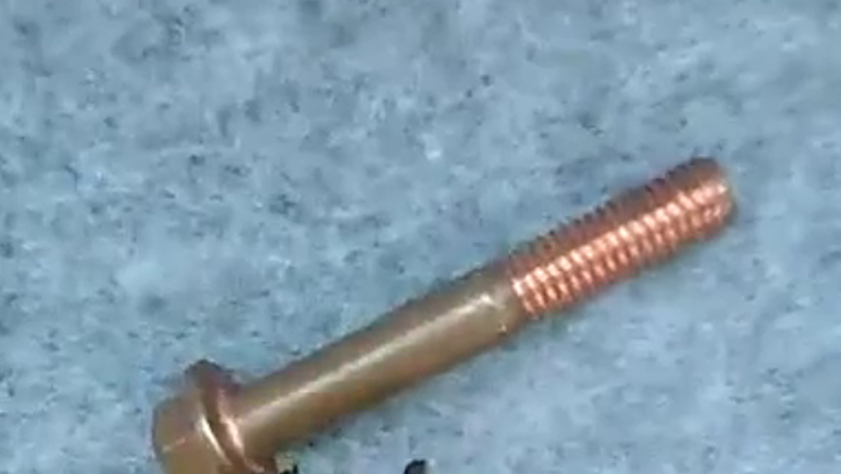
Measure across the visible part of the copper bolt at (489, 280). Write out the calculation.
Physical size: about 7.7 cm
Endpoints: (159, 460), (712, 159)
Size in the image = sqrt((712 - 159)^2 + (460 - 159)^2) = 630 px
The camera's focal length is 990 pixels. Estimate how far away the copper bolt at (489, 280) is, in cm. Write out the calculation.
Distance from the camera = focal length * physical size / size in the image = 990 * 7.7 / 630 = 12.1 cm
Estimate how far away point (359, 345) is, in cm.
12.3
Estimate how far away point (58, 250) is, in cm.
12.3
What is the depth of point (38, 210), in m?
0.12
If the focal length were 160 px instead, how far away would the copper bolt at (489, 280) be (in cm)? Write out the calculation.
Distance from the camera = focal length * physical size / size in the image = 160 * 7.7 / 630 = 2.0 cm
